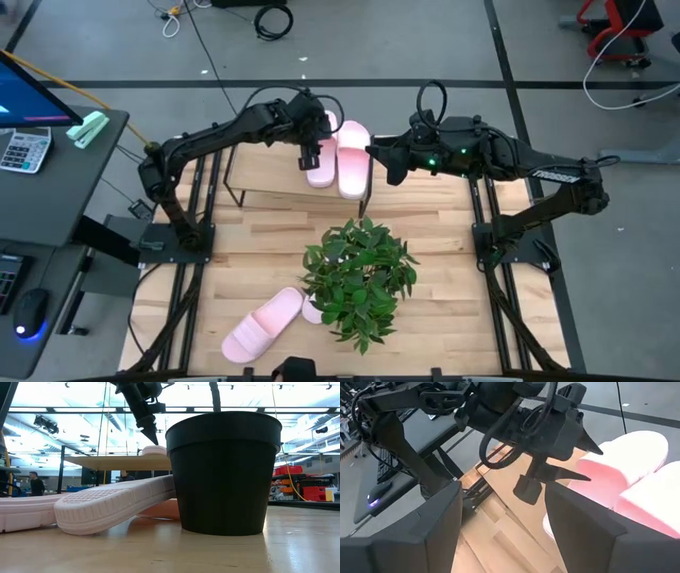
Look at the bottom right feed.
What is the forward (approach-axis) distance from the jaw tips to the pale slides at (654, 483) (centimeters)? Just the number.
17.0
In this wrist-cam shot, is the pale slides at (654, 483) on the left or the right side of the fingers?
right
